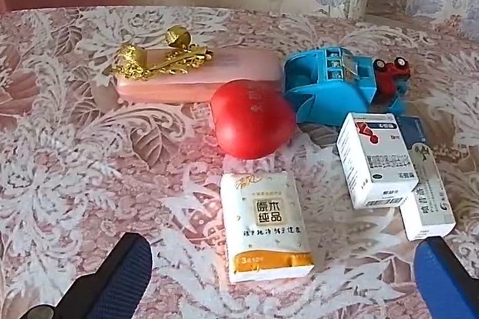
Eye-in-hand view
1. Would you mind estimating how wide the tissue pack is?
About 2.0 inches
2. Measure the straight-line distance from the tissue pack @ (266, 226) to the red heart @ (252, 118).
About 3.1 inches
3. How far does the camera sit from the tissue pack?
About 9.4 inches
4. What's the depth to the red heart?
About 10.7 inches
